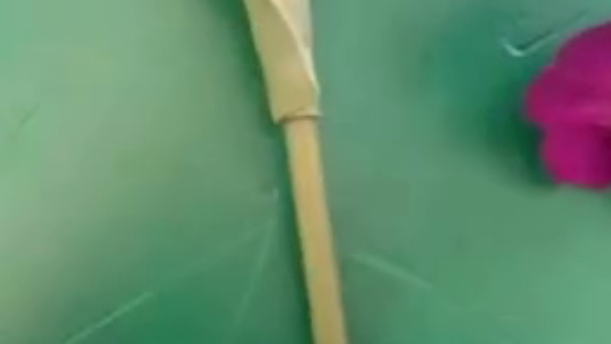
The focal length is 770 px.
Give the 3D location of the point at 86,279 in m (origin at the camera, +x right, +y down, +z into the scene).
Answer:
(-0.030, 0.014, 0.100)

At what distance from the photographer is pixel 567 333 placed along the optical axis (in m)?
0.117

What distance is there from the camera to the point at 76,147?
10.2 centimetres

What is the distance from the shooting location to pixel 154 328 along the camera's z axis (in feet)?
0.333

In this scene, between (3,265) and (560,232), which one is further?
(560,232)

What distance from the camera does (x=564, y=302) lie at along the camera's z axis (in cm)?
11.8

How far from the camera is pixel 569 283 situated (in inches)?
4.66

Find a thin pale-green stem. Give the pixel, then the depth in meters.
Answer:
(319, 288), 0.105 meters

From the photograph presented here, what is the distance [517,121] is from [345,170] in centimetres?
2.7

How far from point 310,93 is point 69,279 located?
0.041 meters

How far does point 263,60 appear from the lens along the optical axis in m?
0.107

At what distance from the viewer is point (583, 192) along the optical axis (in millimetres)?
120

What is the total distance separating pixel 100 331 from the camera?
0.324 ft

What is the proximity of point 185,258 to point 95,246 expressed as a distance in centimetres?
1.3

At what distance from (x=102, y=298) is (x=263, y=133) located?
32 mm

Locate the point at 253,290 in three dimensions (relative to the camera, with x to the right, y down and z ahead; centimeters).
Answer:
(-0.7, 1.7, 10.6)

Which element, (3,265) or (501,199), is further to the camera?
(501,199)
